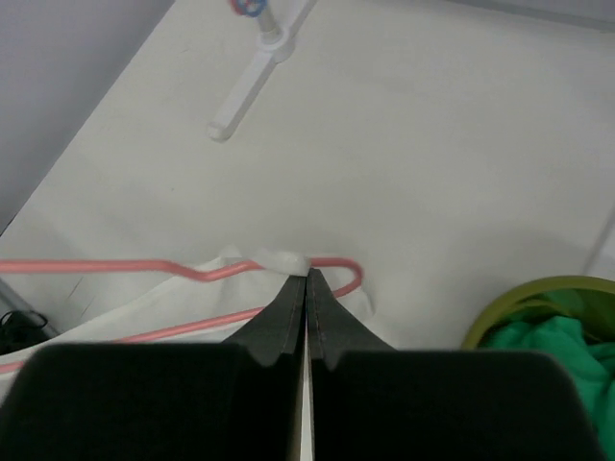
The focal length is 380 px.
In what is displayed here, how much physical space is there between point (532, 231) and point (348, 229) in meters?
0.21

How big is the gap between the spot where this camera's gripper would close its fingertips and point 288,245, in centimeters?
34.1

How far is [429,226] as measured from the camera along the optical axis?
1.481 feet

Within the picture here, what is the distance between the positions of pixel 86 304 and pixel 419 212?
48.6 centimetres

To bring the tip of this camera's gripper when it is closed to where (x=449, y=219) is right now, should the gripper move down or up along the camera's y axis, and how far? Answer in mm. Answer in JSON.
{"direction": "up", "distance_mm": 37}

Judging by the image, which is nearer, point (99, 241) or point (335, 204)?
point (335, 204)

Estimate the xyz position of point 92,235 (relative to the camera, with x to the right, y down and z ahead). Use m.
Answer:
(-0.338, 0.000, 0.582)

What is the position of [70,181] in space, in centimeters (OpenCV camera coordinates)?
(-40.8, -9.4, 63.6)

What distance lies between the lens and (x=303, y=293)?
0.381 ft

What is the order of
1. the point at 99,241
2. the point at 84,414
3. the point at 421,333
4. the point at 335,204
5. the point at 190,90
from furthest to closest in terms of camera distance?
the point at 190,90 > the point at 99,241 > the point at 335,204 > the point at 421,333 > the point at 84,414

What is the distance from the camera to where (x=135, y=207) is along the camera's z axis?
578 mm

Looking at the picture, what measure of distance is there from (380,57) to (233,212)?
31.6 centimetres

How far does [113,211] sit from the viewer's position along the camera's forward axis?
587 mm

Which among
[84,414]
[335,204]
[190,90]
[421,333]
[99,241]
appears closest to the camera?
[84,414]

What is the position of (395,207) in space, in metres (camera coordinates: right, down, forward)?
(0.108, -0.035, 0.470)

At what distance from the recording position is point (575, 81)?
1.536 ft

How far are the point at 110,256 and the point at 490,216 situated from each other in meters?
0.53

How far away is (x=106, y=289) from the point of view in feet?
1.78

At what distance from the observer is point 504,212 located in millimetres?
435

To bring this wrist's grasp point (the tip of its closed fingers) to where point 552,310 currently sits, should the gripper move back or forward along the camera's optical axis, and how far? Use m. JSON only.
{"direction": "forward", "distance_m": 0.143}

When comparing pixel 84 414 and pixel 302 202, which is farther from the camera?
pixel 302 202

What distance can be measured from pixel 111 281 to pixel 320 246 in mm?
314

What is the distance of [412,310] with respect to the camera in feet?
1.39

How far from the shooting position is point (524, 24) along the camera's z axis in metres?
0.52

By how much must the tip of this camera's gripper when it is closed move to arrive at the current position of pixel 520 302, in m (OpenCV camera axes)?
(0.150, 0.029, 0.112)

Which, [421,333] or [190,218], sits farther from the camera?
[190,218]

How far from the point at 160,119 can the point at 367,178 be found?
37.1 cm
